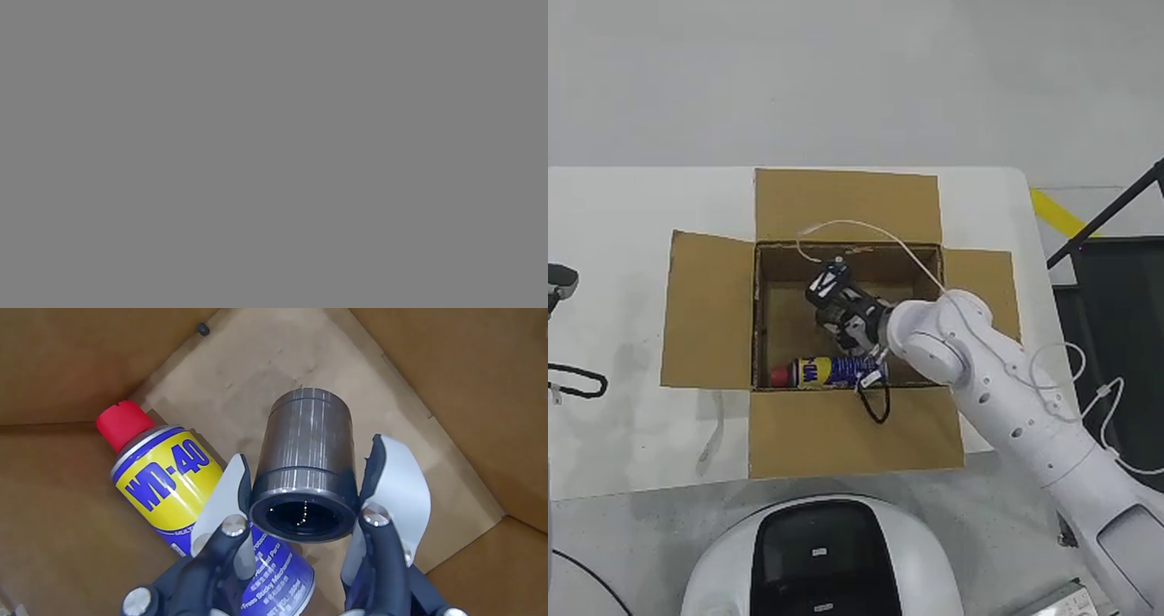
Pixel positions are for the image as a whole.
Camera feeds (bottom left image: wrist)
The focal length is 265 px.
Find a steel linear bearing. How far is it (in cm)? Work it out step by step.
Position in the image: (308, 425)
Opposite edges: (296, 541), (326, 391)
Size in pixels = sqrt((326 - 296)**2 + (541 - 391)**2) = 153 px
Real size ~ 7.3 cm
Distance = focal length * real size / size in pixels = 265 * 7.3 / 153 = 12.6 cm
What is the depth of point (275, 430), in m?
0.12
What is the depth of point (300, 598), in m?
0.18
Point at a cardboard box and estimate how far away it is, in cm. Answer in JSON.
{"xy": [418, 315], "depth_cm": 13.9}
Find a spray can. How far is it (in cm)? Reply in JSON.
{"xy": [162, 469], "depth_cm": 16.7}
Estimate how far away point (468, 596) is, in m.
0.19
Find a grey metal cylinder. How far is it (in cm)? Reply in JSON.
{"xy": [308, 463], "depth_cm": 10.4}
